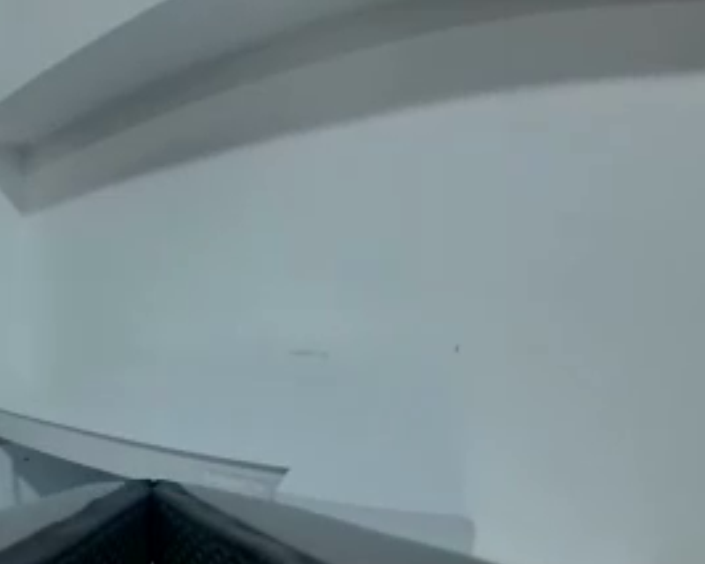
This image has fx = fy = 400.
depth of the spot at (46, 340)
No need to be exact. Say it as you would aloud.
=> sixty centimetres
need distance the spot at (160, 91) to the spot at (223, 88)
No need to be exact. Say it as you would aloud.
=> twelve centimetres
I'd like to know the distance between the spot at (329, 284) and the spot at (1, 260). No need to be exact. Say it as you would aloud.
=> sixty-three centimetres
How far from the camera would you say the spot at (329, 284) is? No need to be exact. Say it as you would aloud.
=> fifty-two centimetres
The spot at (208, 244) — depth? No need to be exact. Say it as you would aloud.
=> fifty-five centimetres
what is distance of the spot at (223, 88) to the camera
No need to be exact. Say it as you would aloud.
=> fifty-five centimetres
Distance from the spot at (157, 139) to the spot at (46, 340)? No need to be exact. Say it as you would aloud.
=> forty-five centimetres
